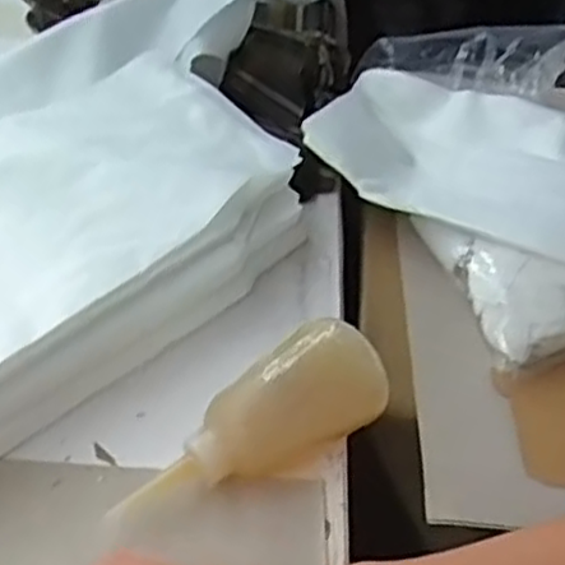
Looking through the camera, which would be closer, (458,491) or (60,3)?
(458,491)

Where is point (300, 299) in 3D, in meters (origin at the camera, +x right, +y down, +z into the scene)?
(0.012, 0.012, 0.616)

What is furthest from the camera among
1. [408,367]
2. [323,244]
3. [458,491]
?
[323,244]

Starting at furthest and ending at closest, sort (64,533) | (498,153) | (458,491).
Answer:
(498,153), (458,491), (64,533)

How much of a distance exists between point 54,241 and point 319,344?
0.579ft

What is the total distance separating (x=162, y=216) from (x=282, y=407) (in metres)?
0.146

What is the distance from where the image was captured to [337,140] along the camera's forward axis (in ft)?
2.306

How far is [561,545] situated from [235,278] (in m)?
0.272

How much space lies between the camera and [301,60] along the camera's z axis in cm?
71.9

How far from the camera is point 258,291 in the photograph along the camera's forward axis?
610mm

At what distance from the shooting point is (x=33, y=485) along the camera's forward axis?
0.479 meters

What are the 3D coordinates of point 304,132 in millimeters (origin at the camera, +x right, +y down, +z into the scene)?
(16, -116, 685)

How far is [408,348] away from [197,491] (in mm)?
194

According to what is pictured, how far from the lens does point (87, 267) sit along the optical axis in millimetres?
511

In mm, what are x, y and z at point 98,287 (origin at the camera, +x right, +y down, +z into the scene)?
(-106, 3, 497)

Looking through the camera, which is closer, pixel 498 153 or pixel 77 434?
pixel 77 434

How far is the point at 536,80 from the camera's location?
0.755 meters

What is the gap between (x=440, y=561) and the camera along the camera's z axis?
392mm

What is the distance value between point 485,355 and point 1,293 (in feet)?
1.065

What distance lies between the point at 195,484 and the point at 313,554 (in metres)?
0.075

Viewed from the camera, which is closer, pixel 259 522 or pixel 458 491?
pixel 259 522

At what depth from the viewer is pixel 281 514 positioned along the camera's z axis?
0.476m

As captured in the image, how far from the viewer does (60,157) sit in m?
0.566
